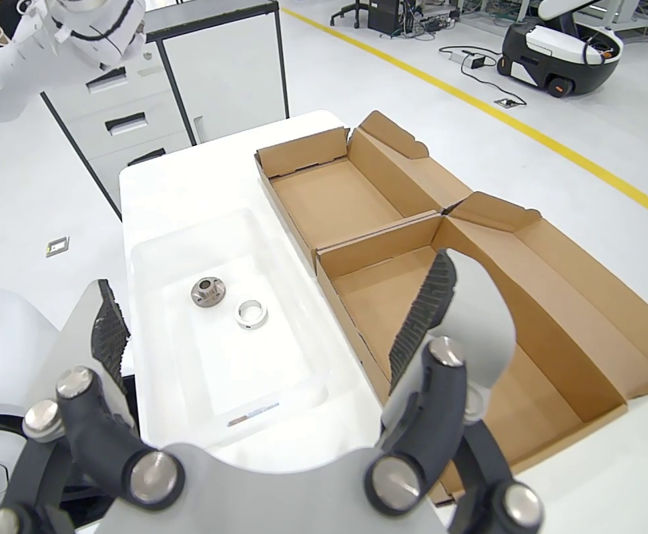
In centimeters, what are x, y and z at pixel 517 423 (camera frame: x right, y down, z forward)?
(22.2, 18.0, 39.2)

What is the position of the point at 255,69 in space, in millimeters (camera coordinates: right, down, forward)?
(-227, -650, 1008)

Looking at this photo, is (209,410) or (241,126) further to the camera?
(241,126)

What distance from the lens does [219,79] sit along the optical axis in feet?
3.22

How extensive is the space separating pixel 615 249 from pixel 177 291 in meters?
1.75

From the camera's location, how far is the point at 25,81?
36.9 cm

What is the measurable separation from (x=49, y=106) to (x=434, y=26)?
3663mm

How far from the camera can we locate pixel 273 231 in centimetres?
59.7

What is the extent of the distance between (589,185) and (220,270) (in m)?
1.95

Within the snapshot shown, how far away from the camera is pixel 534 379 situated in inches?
16.73

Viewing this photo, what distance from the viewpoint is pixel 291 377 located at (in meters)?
0.42

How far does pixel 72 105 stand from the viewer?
32.98 inches

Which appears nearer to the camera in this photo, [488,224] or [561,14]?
[488,224]

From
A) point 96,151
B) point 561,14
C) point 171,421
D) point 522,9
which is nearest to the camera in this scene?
point 171,421

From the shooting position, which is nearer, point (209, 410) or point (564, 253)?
point (209, 410)

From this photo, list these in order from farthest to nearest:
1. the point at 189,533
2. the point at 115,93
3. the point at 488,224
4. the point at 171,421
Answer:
the point at 115,93 → the point at 488,224 → the point at 171,421 → the point at 189,533

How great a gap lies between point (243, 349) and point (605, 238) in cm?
171.2

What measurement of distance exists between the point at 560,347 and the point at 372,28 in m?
3.87

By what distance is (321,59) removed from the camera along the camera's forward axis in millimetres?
2901

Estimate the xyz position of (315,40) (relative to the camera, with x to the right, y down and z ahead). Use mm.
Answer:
(-98, -2342, 3219)

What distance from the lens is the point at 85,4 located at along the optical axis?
298mm

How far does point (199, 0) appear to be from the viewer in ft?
3.40

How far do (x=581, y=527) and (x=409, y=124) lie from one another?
2182mm
